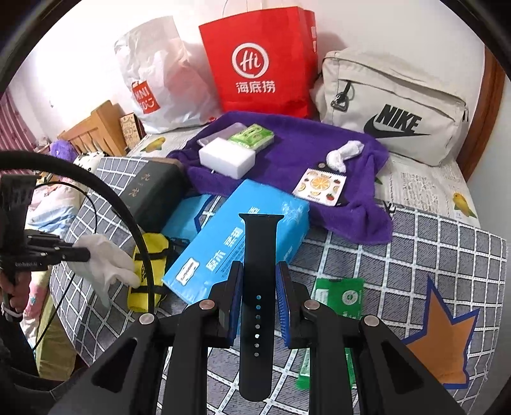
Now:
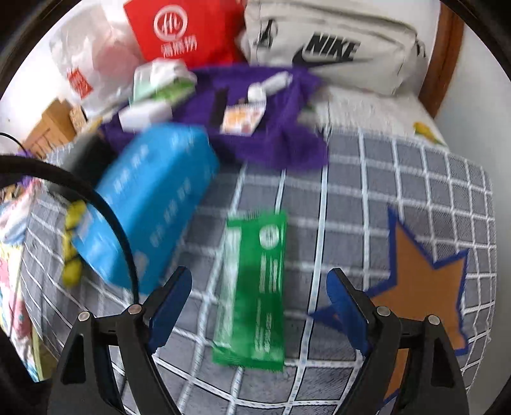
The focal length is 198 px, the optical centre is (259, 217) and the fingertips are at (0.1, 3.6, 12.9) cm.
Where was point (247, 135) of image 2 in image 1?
[331, 204]
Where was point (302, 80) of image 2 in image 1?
[375, 154]
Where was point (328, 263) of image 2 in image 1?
[385, 318]
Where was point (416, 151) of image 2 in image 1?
[454, 228]
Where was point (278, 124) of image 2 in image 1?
[361, 202]
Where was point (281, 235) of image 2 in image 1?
[359, 299]
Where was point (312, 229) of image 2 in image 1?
[377, 292]
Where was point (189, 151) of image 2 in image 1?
[298, 221]
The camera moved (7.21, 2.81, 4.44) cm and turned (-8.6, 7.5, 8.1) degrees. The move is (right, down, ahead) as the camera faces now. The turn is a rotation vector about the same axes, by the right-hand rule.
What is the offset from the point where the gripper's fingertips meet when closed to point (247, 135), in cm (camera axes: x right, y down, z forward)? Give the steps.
Match in image 1: (331, 204)
Lens distortion: too large to triangulate
Depth ~ 17.6 cm
Right of the camera ~ -1.1 cm
Down from the camera ~ -7.7 cm
Offset = (right, down, depth) - fingertips = (-1.1, -7.7, 17.6) - (0.1, 3.6, 12.9) = (-1.2, -11.3, 4.7) cm
Is that point where the fingertips would close? no
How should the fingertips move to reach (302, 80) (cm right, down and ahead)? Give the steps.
Match in image 1: (375, 154)
Lens distortion: too large to triangulate
Depth ~ 22.4 cm
Right of the camera ~ 6.1 cm
Down from the camera ~ -19.2 cm
Offset = (right, down, depth) - fingertips = (6.1, -19.2, 22.4) - (0.1, 3.6, 12.9) = (6.0, -22.8, 9.5) cm
Is that point where the fingertips would close? no
